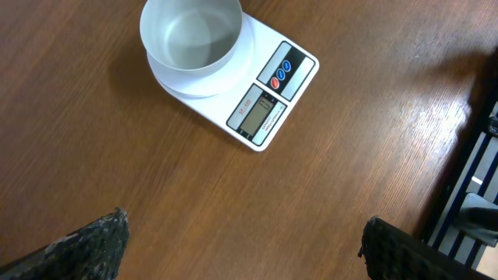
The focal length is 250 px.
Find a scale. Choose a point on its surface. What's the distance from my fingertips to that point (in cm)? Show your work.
Where the fingertips would meet: pixel (247, 229), depth ~ 9.5 cm
Scale: pixel (246, 96), depth ~ 33.6 cm
Forward = object depth - fingertip depth = 33.6 - 9.5 = 24.1 cm
Right of the fingertips ~ -0.4 cm
Down from the fingertips ~ -9.2 cm
Distance = sqrt(forward**2 + right**2 + down**2) = sqrt(24.1**2 + (-0.4)**2 + (-9.2)**2) = 25.8 cm
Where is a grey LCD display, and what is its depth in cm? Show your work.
Position in the image: (260, 111)
Edge pixels: (246, 131), (267, 100)
Size in the image = sqrt((267 - 246)**2 + (131 - 100)**2) = 37 px
Physical size ~ 5.0 cm
Distance = focal length * physical size / size in the image = 250 * 5.0 / 37 = 33.8 cm
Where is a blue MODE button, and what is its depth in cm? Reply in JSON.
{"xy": [285, 64], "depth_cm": 34.3}
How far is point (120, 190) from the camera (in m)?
0.35
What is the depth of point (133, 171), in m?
0.35
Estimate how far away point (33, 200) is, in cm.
35.1
